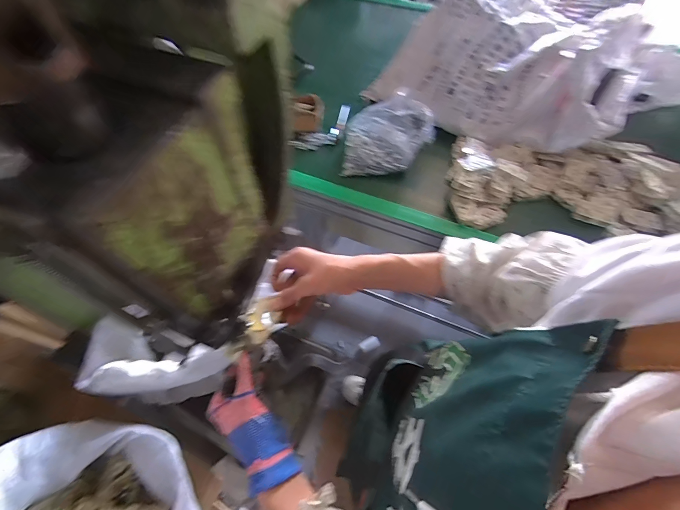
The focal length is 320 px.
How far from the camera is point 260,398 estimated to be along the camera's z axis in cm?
35.1

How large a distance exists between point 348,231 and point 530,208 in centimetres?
46.7

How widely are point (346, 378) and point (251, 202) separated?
119.0 cm

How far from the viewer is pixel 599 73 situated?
2.612ft

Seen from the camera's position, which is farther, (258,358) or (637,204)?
(637,204)

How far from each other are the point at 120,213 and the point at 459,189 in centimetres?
73.6

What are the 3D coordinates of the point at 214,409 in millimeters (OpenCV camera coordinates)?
(-139, 171, 354)

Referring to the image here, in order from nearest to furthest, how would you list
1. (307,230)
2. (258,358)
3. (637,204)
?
(258,358), (637,204), (307,230)

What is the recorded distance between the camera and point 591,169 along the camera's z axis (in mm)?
795

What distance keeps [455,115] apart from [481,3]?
13.29 inches

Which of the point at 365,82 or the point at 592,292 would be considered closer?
the point at 592,292

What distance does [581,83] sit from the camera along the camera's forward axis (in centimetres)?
71.6

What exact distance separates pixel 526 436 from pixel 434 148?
811 millimetres

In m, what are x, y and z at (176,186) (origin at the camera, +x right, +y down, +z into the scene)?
(-0.082, -0.034, 0.161)

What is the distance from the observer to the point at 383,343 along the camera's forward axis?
1.422 m

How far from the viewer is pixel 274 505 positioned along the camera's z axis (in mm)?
312

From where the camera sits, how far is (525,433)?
183mm

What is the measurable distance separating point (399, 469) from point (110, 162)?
0.318m

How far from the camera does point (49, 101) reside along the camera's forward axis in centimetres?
12.1

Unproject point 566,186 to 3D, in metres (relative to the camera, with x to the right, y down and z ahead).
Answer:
(0.550, -0.166, 0.780)

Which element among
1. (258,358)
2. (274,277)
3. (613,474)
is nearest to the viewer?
(613,474)

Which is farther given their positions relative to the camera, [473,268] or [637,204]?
[637,204]

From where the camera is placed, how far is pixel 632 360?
7.07 inches
